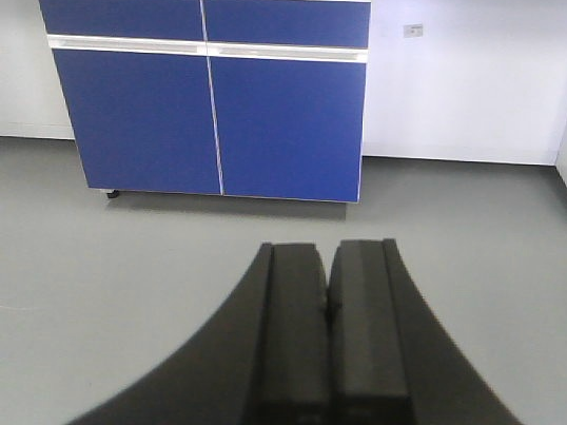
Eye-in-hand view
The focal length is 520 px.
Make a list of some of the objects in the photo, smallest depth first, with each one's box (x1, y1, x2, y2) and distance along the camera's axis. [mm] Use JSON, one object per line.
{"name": "blue cabinet", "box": [211, 58, 366, 201], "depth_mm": 1341}
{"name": "blue cabinet", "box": [54, 50, 220, 194], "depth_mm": 1360}
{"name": "white wall outlet", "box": [404, 24, 424, 38], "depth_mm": 1539}

